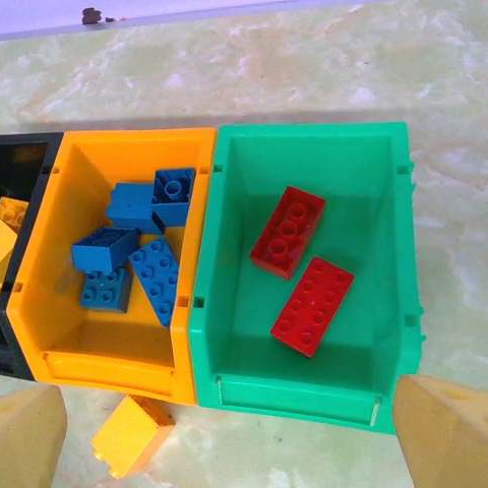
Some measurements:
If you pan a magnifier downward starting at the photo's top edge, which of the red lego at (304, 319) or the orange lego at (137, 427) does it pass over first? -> the red lego
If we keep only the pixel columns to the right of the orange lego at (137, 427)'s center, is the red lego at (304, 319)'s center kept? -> yes
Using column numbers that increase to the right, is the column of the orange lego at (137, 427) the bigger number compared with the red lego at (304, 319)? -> no
